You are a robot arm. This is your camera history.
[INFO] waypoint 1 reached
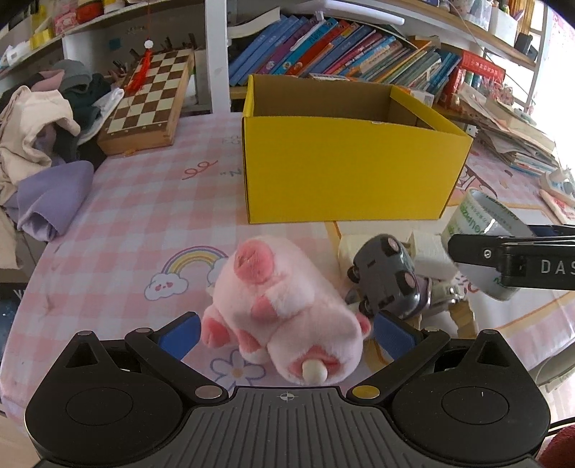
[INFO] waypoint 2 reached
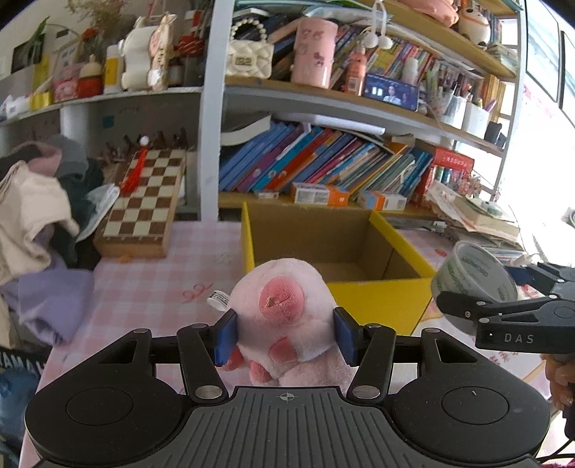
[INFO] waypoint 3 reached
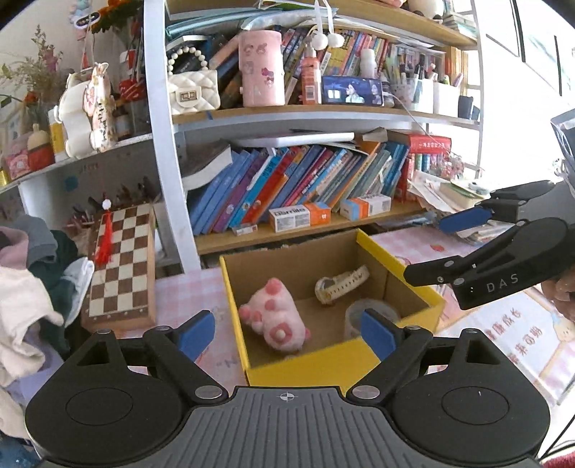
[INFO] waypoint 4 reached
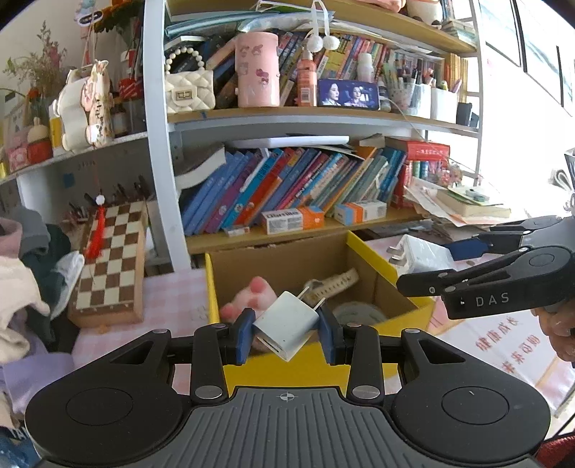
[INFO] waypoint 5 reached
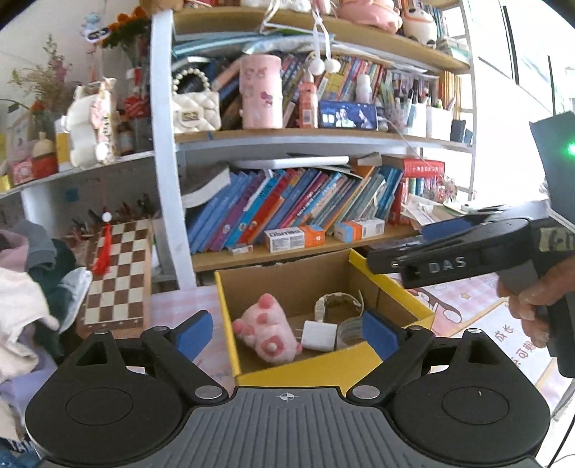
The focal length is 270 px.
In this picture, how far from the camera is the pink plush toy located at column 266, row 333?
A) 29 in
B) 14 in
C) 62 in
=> B) 14 in
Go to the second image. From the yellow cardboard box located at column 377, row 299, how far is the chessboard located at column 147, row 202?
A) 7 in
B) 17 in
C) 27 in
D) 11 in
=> B) 17 in
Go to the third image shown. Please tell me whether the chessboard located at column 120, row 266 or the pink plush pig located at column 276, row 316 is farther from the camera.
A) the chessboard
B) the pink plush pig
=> A) the chessboard
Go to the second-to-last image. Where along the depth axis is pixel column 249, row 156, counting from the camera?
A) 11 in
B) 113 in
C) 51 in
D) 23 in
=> D) 23 in
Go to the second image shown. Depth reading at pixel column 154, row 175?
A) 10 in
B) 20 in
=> B) 20 in
